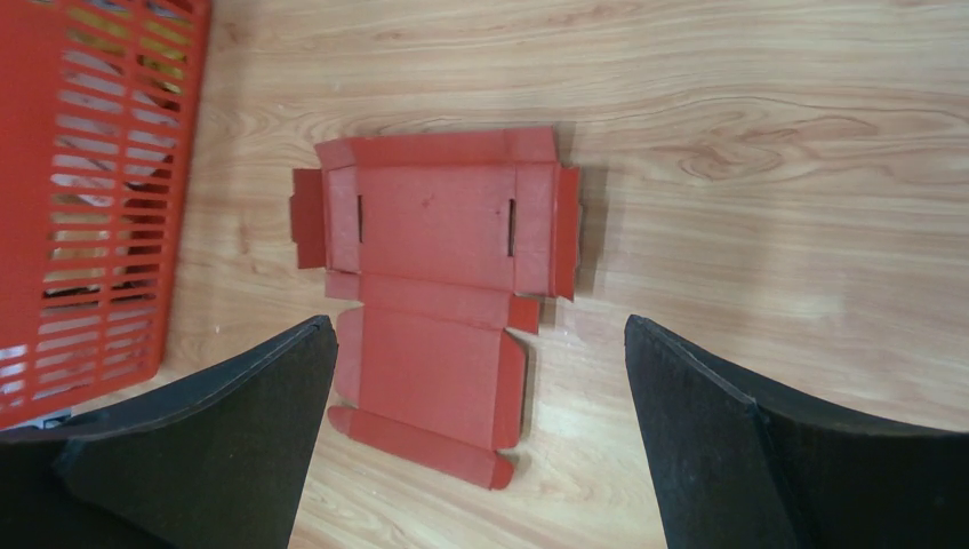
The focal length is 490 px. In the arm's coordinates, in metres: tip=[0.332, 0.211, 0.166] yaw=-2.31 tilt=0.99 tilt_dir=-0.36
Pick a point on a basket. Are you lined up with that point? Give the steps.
Basket: at (102, 57)
Where the gripper would land, going straight down: (601, 305)
Error right in the picture ~ -0.355 m
Error up in the picture ~ 0.185 m
Picture right, in the arm's axes = (cos(yaw), sin(yaw)) = (cos(-2.31), sin(-2.31)) = (-0.674, -0.739)
Picture up, in the arm's axes = (-sin(yaw), cos(yaw)) = (0.739, -0.674)
Move = error right * picture right + error up * picture up = -0.355 * (-0.674, -0.739) + 0.185 * (0.739, -0.674) = (0.376, 0.138) m
Target = tip + move = (0.332, 0.211) + (0.376, 0.138) = (0.708, 0.349) m
Distance to move = sqrt(0.376**2 + 0.138**2) = 0.401 m
Lined up (within 0.02 m)? 0.401 >= 0.02, so no
